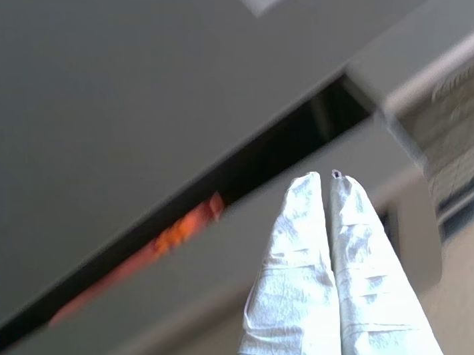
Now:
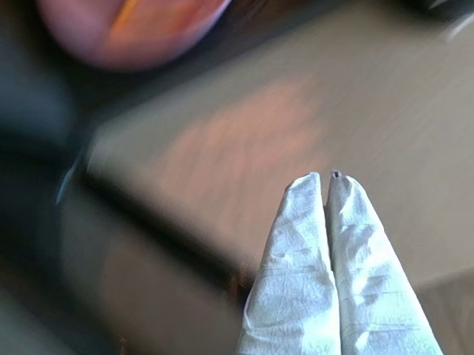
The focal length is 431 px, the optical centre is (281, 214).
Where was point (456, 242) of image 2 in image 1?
out of view
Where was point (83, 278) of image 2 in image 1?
out of view
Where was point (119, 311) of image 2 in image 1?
out of view
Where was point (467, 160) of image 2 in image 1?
out of view
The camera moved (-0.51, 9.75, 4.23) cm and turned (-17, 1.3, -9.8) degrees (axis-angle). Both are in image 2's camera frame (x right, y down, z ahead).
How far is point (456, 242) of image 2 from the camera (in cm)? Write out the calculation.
Match in image 1: out of view, so can't triangulate
Depth ~ 37.9 cm
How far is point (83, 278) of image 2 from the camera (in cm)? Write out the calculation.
Match in image 1: out of view, so can't triangulate
Depth ~ 43.9 cm
